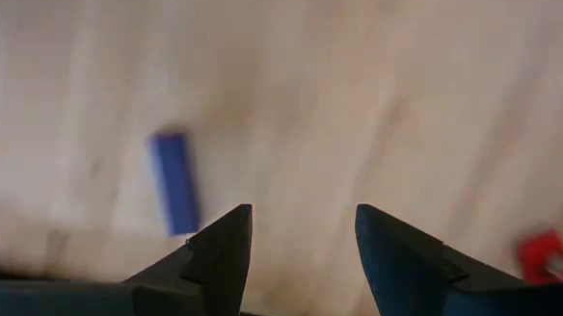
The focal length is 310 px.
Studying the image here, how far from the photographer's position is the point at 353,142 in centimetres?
23.4

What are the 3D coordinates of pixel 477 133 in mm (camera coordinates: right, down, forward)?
(153, -19, 247)

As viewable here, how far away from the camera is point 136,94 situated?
205 mm

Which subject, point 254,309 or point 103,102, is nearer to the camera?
point 103,102

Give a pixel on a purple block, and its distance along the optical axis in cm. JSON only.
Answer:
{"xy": [172, 182], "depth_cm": 21.0}

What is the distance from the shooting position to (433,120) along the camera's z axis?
0.783 ft

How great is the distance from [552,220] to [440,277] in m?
0.309

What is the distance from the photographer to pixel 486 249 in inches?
11.07

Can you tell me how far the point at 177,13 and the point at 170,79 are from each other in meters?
0.041

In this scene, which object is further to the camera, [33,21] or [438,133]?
[438,133]

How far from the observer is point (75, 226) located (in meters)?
0.224

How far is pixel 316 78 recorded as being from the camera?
217 mm

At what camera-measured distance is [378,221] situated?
88 mm

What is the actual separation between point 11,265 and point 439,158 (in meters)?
0.338

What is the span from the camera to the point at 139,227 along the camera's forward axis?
23.0 cm

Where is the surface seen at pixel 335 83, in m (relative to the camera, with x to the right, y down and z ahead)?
(0.038, -0.052, 0.220)

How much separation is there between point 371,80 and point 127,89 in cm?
16.7
